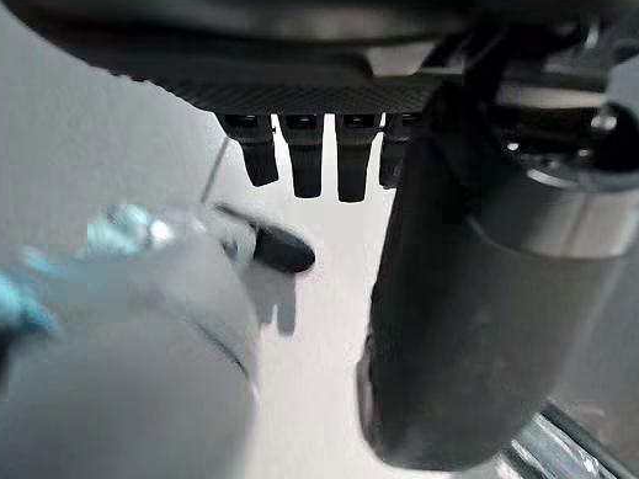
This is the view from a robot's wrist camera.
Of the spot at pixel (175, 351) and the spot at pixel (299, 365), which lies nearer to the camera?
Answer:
The spot at pixel (175, 351)
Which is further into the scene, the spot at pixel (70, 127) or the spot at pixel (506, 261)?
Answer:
The spot at pixel (70, 127)
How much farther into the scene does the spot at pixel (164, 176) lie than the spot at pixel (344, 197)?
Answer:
Around 0.397 m
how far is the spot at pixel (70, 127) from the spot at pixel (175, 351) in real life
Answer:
Around 0.550 m
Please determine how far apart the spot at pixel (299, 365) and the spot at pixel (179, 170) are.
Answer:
Around 0.360 m
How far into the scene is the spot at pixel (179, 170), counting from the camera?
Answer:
Around 0.565 m
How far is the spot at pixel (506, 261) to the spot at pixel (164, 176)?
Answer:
Around 0.583 m
